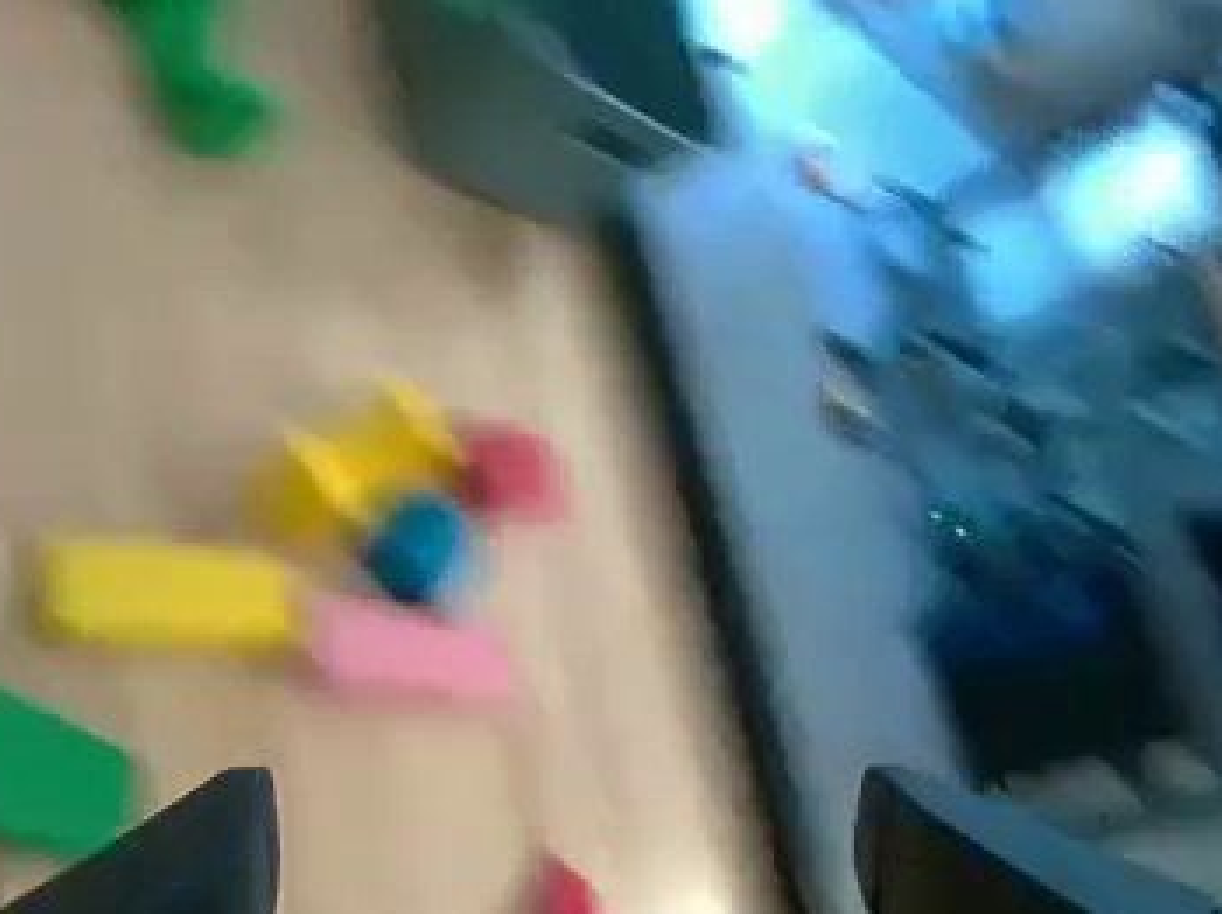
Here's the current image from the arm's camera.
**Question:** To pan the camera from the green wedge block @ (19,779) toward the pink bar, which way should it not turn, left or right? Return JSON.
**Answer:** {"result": "left"}

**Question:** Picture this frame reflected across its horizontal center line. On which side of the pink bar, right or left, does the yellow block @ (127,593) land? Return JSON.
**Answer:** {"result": "left"}

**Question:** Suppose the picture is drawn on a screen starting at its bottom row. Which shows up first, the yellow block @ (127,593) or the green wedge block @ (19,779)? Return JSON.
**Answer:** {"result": "the green wedge block"}

